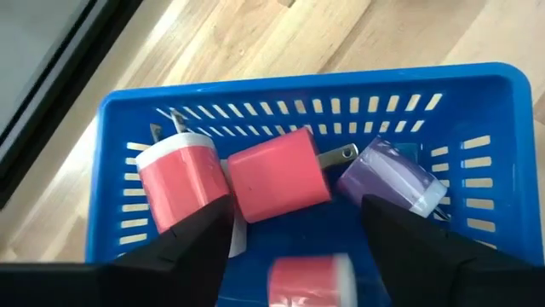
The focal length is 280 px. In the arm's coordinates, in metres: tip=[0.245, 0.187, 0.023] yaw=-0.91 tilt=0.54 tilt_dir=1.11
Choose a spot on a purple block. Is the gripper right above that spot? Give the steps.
Purple block: pixel (392, 178)
Going straight down, the gripper lands at: (302, 203)
Offset right in the image ≈ 0.035 m
Offset up in the image ≈ 0.009 m
Image right, in the arm's axes = (cos(yaw), sin(yaw)) = (cos(-0.91), sin(-0.91)) = (0.614, -0.790)
Image up, in the arm's axes = (-sin(yaw), cos(yaw)) = (0.790, 0.614)
Move = offset right × image right + offset up × image up = 0.035 × (0.614, -0.790) + 0.009 × (0.790, 0.614) = (0.029, -0.022) m
Goal = tip + move = (0.245, 0.187) + (0.029, -0.022) = (0.274, 0.165) m
Length of the move = √(0.029² + (-0.022)²) = 0.036 m
Lined up (within 0.02 m)? 0.036 ≥ 0.02, so no
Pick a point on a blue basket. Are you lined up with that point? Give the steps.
Blue basket: pixel (477, 101)
Going straight down, the gripper lands at: (302, 203)
Offset right in the image ≈ 0.062 m
Offset up in the image ≈ 0.034 m
Image right, in the arm's axes = (cos(yaw), sin(yaw)) = (cos(-0.91), sin(-0.91)) = (0.614, -0.790)
Image up, in the arm's axes = (-sin(yaw), cos(yaw)) = (0.790, 0.614)
Move = offset right × image right + offset up × image up = 0.062 × (0.614, -0.790) + 0.034 × (0.790, 0.614) = (0.065, -0.028) m
Goal = tip + move = (0.245, 0.187) + (0.065, -0.028) = (0.310, 0.159) m
Length of the move = √(0.065² + (-0.028)²) = 0.071 m
Lined up (within 0.02 m)? 0.071 ≥ 0.02, so no
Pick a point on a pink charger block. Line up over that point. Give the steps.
Pink charger block: pixel (277, 174)
Going straight down, the gripper lands at: (302, 203)
Offset right in the image ≈ -0.011 m
Offset up in the image ≈ 0.012 m
Image right, in the arm's axes = (cos(yaw), sin(yaw)) = (cos(-0.91), sin(-0.91)) = (0.614, -0.790)
Image up, in the arm's axes = (-sin(yaw), cos(yaw)) = (0.790, 0.614)
Move = offset right × image right + offset up × image up = -0.011 × (0.614, -0.790) + 0.012 × (0.790, 0.614) = (0.003, 0.016) m
Goal = tip + move = (0.245, 0.187) + (0.003, 0.016) = (0.248, 0.203) m
Length of the move = √(0.003² + 0.016²) = 0.016 m
Already lined up (within 0.02 m)? 0.016 < 0.02, so yes
